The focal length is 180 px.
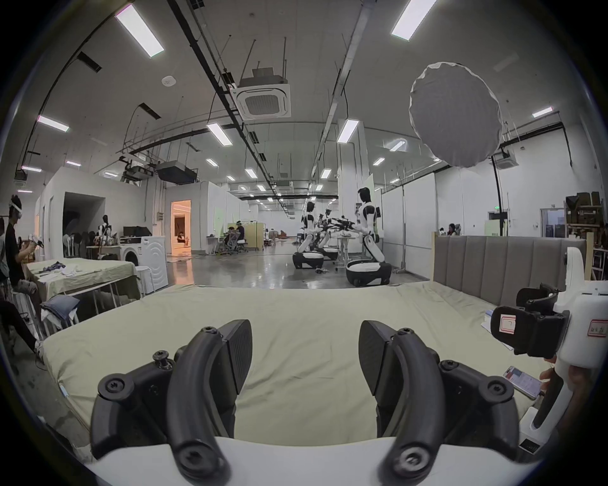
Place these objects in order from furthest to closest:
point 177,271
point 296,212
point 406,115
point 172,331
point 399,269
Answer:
point 296,212
point 406,115
point 177,271
point 399,269
point 172,331

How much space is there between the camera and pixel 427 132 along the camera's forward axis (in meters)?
1.073

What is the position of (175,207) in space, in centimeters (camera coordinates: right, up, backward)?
(-604.3, 172.6, -691.7)

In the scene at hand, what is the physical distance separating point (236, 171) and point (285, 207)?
3287 mm

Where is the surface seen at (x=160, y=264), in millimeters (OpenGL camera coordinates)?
(-2293, -326, -2251)

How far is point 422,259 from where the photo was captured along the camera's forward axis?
272.7 centimetres

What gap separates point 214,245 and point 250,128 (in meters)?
5.210

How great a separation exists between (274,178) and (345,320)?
30.720ft

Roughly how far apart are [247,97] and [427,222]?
3832 mm

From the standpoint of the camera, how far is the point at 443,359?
348 mm

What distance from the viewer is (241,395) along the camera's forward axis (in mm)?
294

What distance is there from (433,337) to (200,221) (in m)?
8.080

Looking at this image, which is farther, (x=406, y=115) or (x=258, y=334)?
(x=406, y=115)

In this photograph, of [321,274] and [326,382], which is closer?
[326,382]

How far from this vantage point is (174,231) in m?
6.856

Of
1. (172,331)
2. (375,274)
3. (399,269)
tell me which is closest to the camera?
(172,331)

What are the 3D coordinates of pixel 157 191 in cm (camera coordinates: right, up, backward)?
(-633.2, 226.5, -587.6)

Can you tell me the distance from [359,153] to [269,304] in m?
6.893

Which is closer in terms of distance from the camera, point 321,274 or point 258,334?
point 258,334

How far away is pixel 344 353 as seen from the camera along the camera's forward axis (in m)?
0.476

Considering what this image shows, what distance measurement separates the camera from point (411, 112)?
1.091 metres

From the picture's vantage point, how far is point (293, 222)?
28.106 feet

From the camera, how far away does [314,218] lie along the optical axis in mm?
4185
